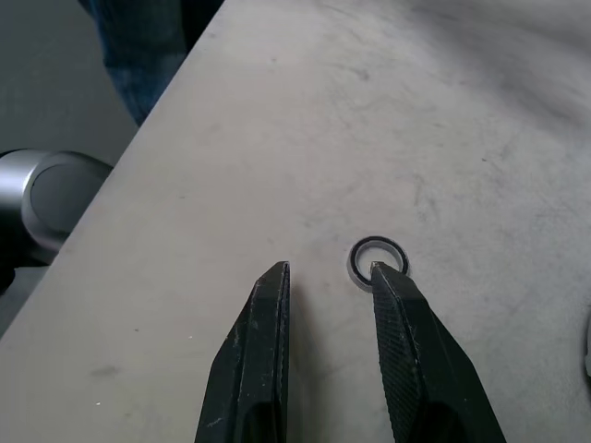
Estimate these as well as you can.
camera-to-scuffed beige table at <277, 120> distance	14.9 centimeters
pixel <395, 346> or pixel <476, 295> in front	Pixel <395, 346>
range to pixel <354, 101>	15.7 centimeters
